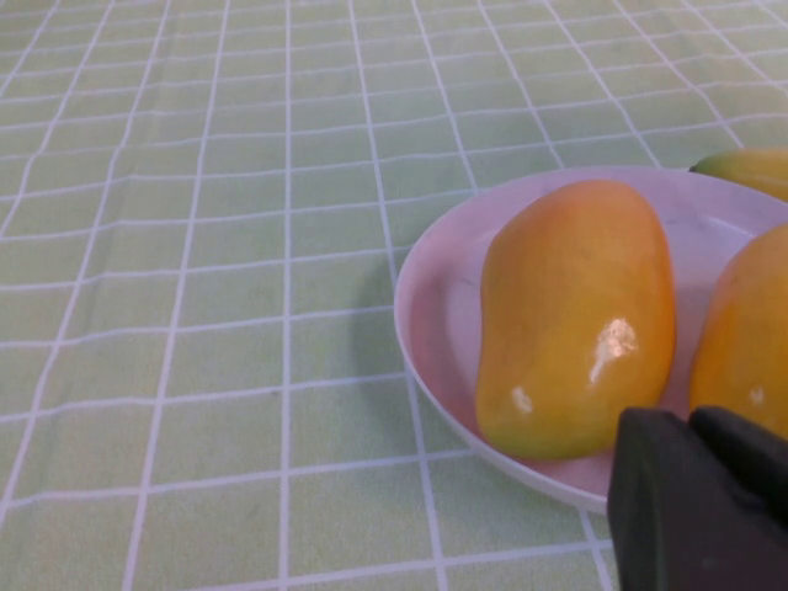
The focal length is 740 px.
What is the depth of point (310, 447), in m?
0.27
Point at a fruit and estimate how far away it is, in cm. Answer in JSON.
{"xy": [579, 301], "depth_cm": 23.3}
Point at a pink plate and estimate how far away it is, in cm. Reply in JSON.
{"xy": [709, 216], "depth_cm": 34.1}
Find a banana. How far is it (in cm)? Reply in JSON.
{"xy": [759, 169], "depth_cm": 33.6}
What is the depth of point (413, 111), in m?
0.45
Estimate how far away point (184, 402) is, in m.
0.29
